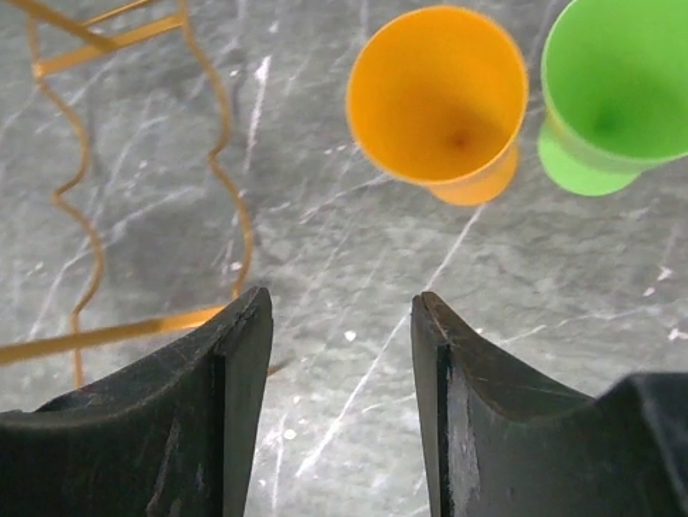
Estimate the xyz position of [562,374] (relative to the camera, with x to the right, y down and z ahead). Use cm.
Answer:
(15.4, 8.1, 38.9)

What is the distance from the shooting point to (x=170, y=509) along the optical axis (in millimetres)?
78

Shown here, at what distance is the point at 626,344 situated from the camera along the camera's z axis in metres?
0.376

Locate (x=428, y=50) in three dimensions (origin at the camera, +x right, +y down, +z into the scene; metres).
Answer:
(0.044, -0.108, 0.282)

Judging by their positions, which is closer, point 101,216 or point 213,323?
point 213,323

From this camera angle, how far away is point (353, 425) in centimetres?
43.4

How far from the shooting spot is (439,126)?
0.344m

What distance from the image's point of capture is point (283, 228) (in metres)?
0.453

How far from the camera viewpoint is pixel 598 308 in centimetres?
38.1

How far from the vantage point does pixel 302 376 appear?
0.447m

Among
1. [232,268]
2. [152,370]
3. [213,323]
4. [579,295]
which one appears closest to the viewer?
[152,370]

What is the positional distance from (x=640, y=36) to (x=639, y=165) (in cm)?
8.2

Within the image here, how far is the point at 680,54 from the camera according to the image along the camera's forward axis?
0.264 metres

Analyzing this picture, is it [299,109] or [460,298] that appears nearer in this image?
[460,298]

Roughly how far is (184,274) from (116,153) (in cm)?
12.9

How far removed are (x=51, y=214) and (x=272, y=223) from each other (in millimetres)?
225
